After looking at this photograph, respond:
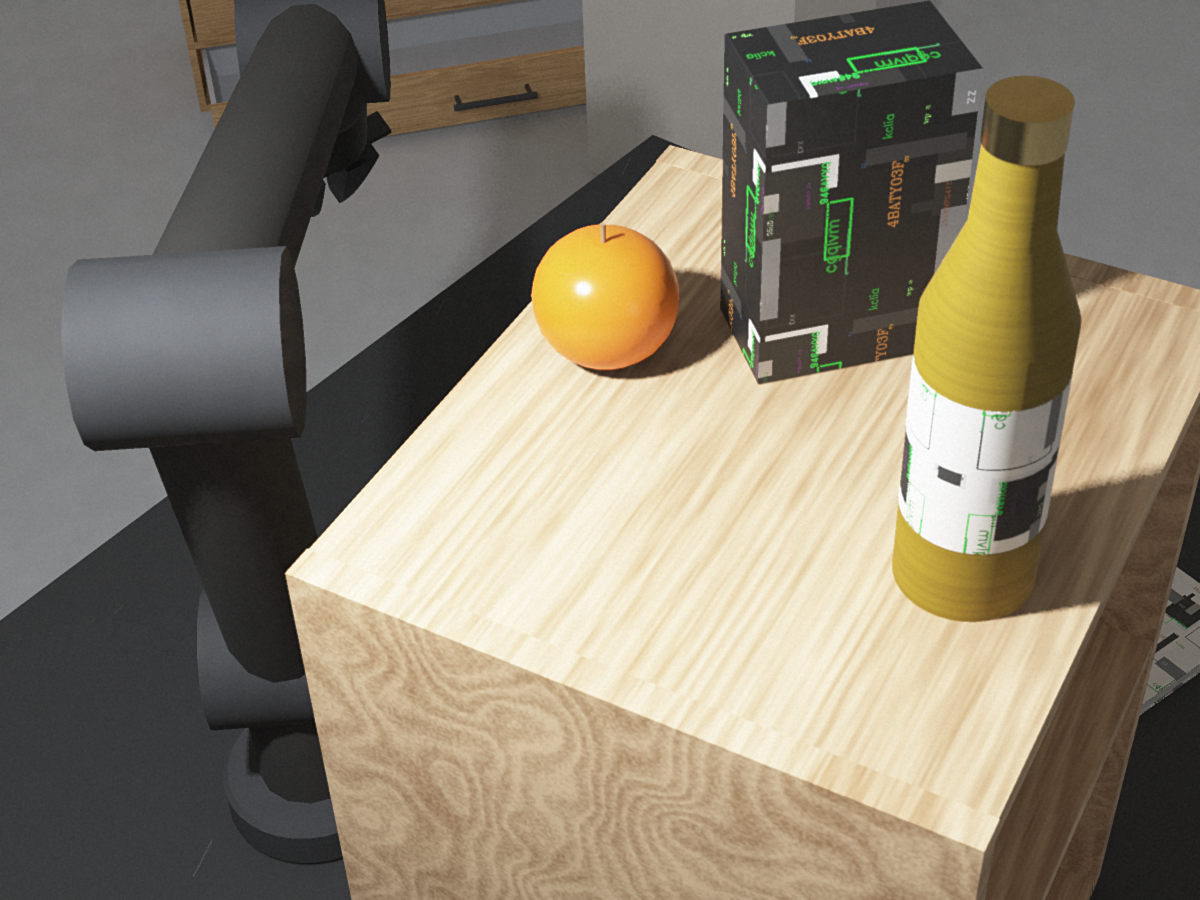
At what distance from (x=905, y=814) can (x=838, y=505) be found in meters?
0.167

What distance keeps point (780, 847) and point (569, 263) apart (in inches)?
11.08

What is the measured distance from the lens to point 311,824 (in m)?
1.266

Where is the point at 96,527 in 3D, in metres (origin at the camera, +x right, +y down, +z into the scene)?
(-0.634, 0.098, 2.411)

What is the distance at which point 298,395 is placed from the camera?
0.953m

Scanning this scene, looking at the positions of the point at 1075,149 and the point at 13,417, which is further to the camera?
the point at 1075,149

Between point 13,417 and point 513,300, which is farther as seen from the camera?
point 13,417

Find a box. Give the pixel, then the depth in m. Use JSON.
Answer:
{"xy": [841, 183], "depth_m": 0.834}

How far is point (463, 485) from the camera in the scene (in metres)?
0.856

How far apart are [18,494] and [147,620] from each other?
42.80 inches

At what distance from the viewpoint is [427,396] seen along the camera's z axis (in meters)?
1.636

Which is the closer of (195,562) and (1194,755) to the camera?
(195,562)

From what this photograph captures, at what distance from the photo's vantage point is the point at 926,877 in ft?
2.395

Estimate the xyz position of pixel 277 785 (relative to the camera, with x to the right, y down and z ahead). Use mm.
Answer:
(-215, 223, 1276)

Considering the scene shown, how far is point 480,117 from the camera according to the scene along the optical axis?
9.996 ft

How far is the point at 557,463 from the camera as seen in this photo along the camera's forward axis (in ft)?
2.837

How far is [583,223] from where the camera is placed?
1814 millimetres

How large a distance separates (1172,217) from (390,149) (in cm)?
119.9
